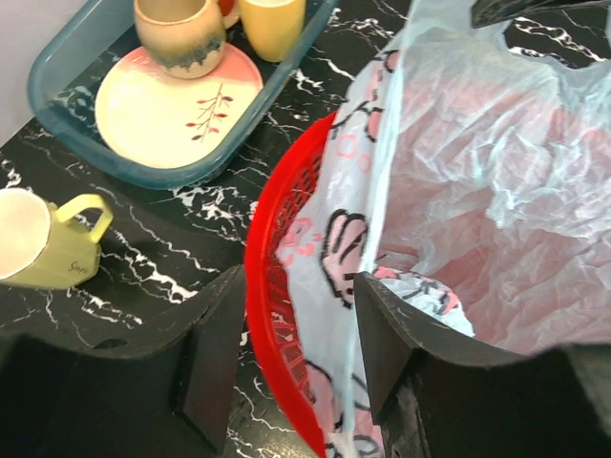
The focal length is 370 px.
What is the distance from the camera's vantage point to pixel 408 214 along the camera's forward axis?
29.8cm

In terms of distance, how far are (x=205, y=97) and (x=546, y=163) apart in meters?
0.395

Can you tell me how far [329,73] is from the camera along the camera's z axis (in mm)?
505

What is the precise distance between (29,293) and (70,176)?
0.146m

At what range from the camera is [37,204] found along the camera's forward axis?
0.331 meters

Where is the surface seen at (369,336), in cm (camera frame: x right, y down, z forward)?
(2.0, 3.2, 11.6)

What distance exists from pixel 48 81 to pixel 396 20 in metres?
0.463

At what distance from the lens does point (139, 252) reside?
1.413 feet

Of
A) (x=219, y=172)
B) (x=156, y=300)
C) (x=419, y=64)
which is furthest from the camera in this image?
(x=219, y=172)

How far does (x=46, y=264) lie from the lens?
32.9 centimetres

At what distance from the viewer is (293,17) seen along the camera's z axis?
17.10 inches

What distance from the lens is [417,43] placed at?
0.214 m

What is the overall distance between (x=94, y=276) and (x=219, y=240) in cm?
14.7

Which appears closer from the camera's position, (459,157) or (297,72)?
(459,157)

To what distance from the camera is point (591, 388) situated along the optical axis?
3.2cm

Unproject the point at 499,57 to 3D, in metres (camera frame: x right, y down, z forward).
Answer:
(0.113, -0.103, 0.217)

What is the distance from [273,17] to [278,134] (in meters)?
0.132

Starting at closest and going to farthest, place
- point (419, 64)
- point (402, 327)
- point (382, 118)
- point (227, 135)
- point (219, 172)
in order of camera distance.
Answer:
point (402, 327) < point (382, 118) < point (419, 64) < point (227, 135) < point (219, 172)

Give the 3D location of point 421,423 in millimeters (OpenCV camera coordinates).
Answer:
(22, 37, 71)

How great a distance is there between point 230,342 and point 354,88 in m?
0.153

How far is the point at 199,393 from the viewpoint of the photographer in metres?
0.088

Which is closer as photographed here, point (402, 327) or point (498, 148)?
point (402, 327)
